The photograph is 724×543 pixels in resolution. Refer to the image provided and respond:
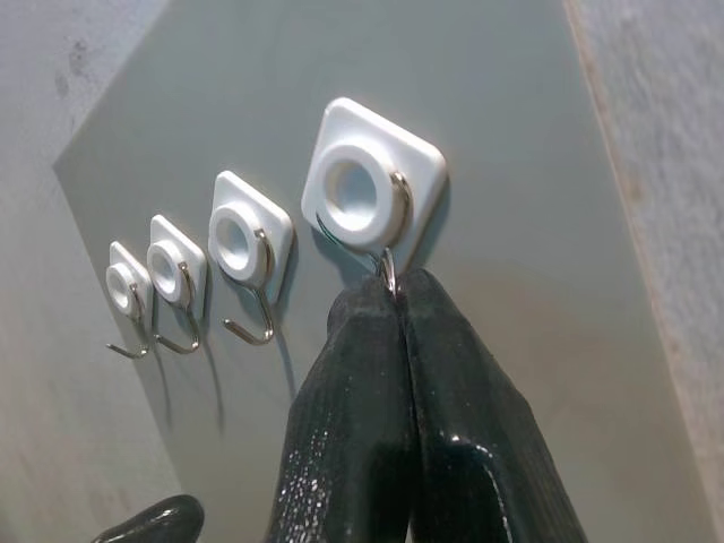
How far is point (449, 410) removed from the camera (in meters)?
0.060

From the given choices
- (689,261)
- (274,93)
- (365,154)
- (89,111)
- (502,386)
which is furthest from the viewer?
(89,111)

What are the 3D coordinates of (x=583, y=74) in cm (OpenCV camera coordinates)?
(4.5, -4.0, 9.4)

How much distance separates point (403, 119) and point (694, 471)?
0.107 meters

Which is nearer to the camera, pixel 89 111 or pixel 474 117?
pixel 474 117

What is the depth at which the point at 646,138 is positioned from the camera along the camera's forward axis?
9.2cm

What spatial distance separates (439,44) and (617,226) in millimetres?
59

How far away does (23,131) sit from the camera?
29.4 cm

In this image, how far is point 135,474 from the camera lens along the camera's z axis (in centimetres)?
33.9

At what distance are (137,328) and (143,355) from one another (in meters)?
0.016

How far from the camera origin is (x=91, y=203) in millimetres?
263

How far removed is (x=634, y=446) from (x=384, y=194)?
8.6 centimetres

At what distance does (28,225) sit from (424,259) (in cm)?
34.4

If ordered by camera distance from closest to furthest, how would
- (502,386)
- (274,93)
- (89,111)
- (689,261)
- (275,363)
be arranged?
(502,386) < (689,261) < (274,93) < (275,363) < (89,111)

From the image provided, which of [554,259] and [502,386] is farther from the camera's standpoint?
[554,259]

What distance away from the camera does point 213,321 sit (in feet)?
0.691

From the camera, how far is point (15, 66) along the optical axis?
280mm

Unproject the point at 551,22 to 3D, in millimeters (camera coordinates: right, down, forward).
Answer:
(39, -51, 94)

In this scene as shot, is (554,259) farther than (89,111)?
No

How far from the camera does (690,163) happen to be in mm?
90

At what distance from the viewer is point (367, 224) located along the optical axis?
12.5cm

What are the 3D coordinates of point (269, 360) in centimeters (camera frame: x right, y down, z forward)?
(-3.9, 3.9, 19.1)
